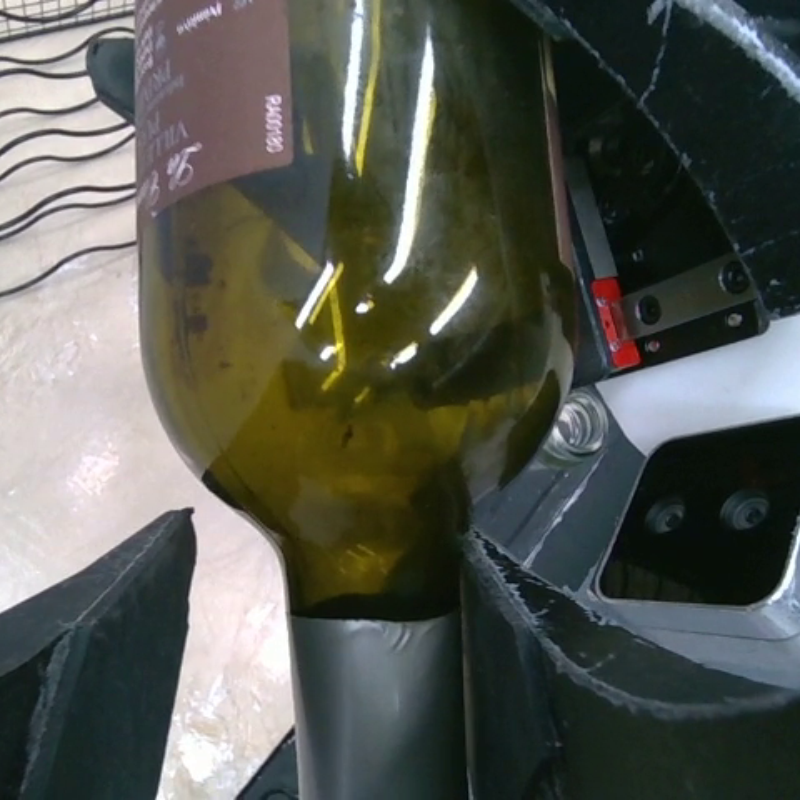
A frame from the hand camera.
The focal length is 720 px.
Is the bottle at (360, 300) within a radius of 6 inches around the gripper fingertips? yes
